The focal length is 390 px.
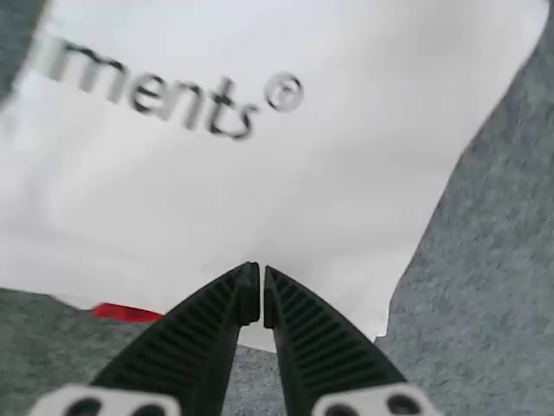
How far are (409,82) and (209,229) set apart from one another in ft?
0.42

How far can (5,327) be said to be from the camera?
0.616 ft

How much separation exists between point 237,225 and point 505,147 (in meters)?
0.16

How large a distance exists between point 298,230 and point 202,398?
0.13 m

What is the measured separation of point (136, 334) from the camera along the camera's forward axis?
0.672ft

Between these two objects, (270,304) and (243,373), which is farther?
(243,373)

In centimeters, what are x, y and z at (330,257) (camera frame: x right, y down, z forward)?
(2.5, 2.8, 22.0)

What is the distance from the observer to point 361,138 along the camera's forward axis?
0.666 ft

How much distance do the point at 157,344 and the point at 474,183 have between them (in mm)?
204

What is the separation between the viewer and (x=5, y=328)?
0.617 ft

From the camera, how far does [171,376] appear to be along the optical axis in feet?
0.27

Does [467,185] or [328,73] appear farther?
[467,185]

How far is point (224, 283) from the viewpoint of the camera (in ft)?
0.40

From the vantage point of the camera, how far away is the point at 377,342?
245 millimetres

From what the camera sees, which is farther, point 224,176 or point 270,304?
point 224,176

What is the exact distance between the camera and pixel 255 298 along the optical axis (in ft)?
0.41

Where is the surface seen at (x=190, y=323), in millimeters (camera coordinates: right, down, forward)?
(-24, 30, 101)
